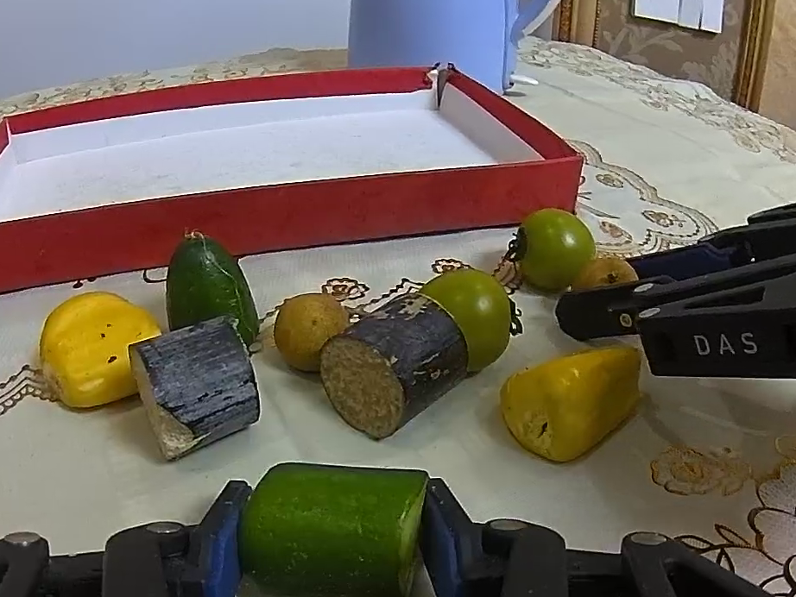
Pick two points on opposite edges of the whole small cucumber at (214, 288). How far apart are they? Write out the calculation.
Actual size ≈ 3.1 cm
Endpoints: (166, 275), (253, 299)
Size in the image = √((253 − 166)² + (299 − 275)²) = 90 px
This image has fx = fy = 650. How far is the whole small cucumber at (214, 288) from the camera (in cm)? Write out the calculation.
Depth = focal length × actual size ÷ size in the image = 650 × 3.1 ÷ 90 = 22.4 cm
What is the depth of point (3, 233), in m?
0.244
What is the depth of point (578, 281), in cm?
24.6
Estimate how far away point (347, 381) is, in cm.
19.0
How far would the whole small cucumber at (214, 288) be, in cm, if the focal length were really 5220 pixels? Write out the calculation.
Depth = focal length × actual size ÷ size in the image = 5220 × 3.1 ÷ 90 = 179.8 cm
